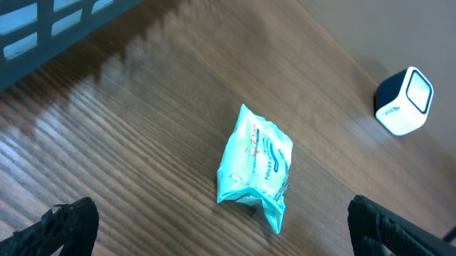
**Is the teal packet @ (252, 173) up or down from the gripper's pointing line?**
down

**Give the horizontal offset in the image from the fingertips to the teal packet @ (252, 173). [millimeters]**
right by 22

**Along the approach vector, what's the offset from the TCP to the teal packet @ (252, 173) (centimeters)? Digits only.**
10.1

